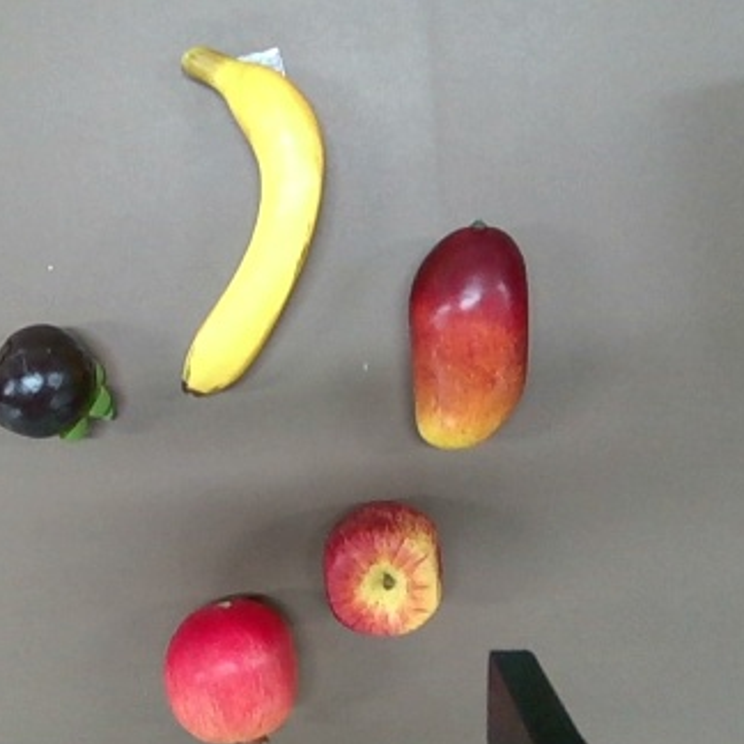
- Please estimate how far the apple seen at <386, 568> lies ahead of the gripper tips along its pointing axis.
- About 300 mm along the axis.
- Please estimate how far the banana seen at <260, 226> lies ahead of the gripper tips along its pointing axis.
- About 322 mm along the axis.
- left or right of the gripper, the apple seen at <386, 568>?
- Right, judging by the image.
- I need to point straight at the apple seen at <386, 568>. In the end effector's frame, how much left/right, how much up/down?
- The gripper should go 62 mm to the right and 86 mm down.
